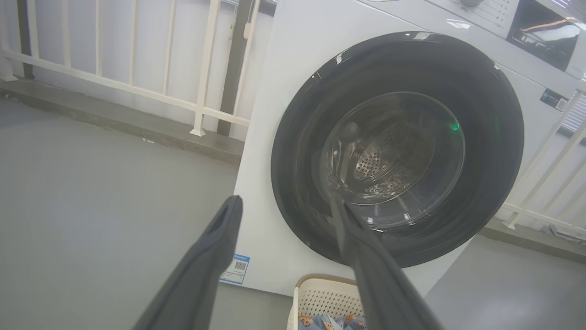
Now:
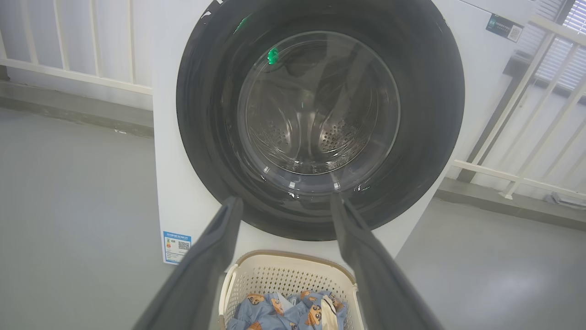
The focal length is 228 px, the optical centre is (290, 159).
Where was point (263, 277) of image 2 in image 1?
[311, 300]
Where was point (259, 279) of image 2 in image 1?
[307, 301]
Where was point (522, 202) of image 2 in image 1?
[524, 233]
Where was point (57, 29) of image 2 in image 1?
[95, 35]
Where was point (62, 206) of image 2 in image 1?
[105, 217]
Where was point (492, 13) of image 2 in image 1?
[546, 88]
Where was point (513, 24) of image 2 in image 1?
[561, 98]
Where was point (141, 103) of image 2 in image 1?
[165, 113]
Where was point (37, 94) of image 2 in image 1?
[64, 95]
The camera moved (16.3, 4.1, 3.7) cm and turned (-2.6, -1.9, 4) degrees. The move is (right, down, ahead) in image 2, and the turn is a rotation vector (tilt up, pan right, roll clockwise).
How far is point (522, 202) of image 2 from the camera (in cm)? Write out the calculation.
In image 1: (524, 233)
Lens distortion: too large to triangulate
Depth ≈ 125.9 cm
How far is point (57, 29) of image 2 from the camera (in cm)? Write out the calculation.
In image 1: (95, 35)
Lens distortion: too large to triangulate
Depth ≈ 97.1 cm
